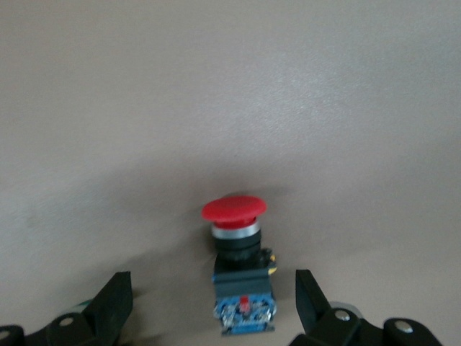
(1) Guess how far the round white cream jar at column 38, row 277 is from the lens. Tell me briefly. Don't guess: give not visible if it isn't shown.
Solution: not visible
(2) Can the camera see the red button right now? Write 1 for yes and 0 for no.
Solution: 1
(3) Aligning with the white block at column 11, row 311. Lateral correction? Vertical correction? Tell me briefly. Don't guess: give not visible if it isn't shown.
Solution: not visible
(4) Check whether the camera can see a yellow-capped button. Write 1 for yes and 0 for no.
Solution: 0
